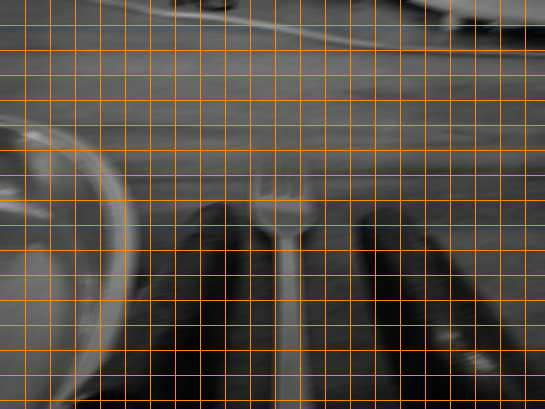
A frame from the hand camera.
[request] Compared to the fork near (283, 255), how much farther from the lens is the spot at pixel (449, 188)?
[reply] Estimated 4.5 cm.
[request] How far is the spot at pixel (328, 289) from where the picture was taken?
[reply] I'd estimate 10.9 cm.
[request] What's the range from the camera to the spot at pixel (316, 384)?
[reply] The depth is 8.8 cm.
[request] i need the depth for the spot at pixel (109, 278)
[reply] Approximately 7.1 cm.
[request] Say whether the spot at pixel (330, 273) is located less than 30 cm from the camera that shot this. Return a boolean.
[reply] True
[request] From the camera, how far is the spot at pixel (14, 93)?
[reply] It's 18.8 cm away.
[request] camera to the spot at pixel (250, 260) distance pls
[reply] 11.5 cm or so.
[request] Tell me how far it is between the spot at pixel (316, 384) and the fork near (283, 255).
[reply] Around 3.7 cm, point to point.
